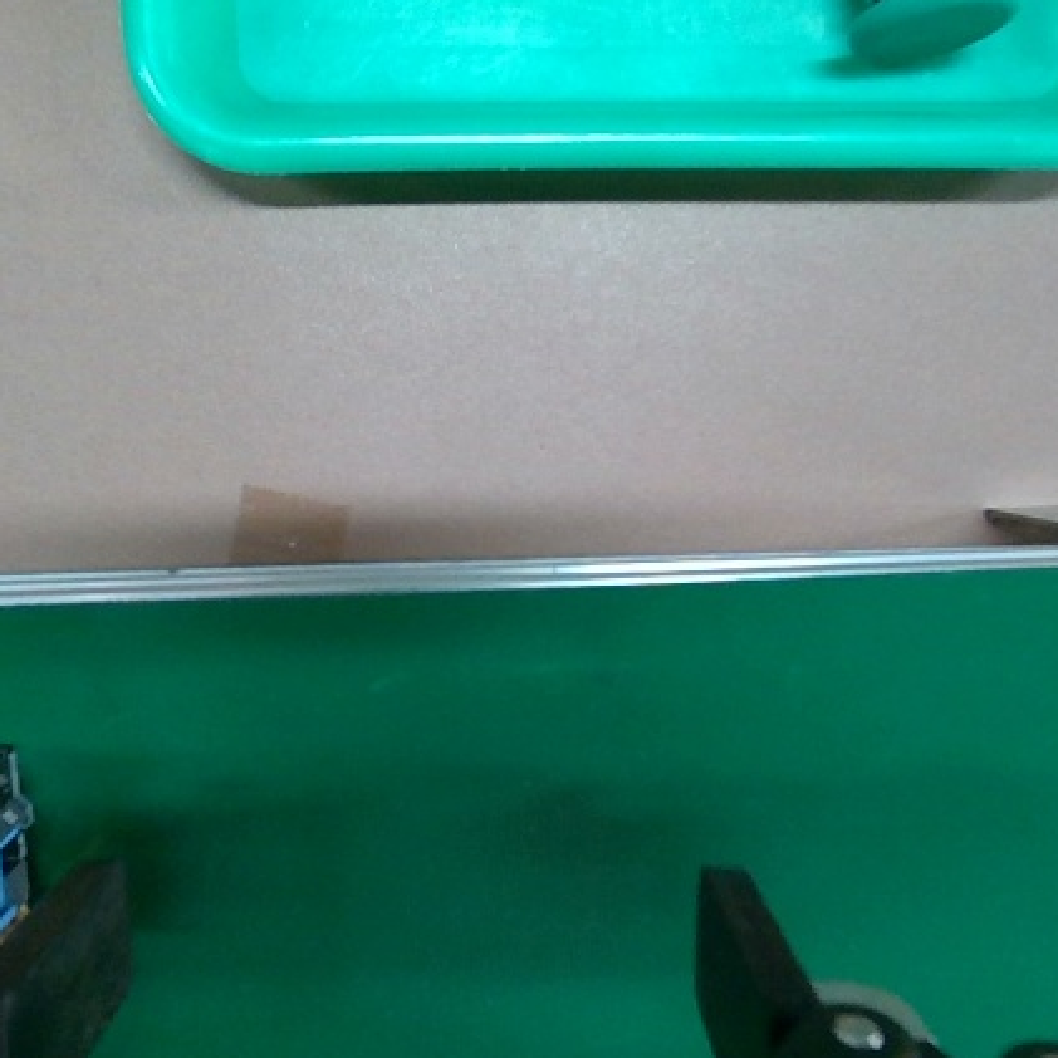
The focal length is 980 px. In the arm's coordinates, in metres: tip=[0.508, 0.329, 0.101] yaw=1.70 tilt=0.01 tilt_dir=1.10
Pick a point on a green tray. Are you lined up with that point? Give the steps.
Green tray: pixel (287, 49)
Where the gripper would land: (431, 803)
Offset right in the image ~ -0.036 m
Offset up in the image ~ 0.171 m
Image right, in the arm's axes = (cos(yaw), sin(yaw)) = (cos(1.70), sin(1.70)) = (-0.129, 0.992)
Image up, in the arm's axes = (-sin(yaw), cos(yaw)) = (-0.992, -0.129)
Move = offset right * image right + offset up * image up = -0.036 * (-0.129, 0.992) + 0.171 * (-0.992, -0.129) = (-0.165, -0.058) m
New position = tip + move = (0.508, 0.329) + (-0.165, -0.058) = (0.343, 0.271) m
Distance to move = sqrt((-0.165)**2 + (-0.058)**2) = 0.175 m
Lined up (within 0.02 m)? 0.175 >= 0.02, so no
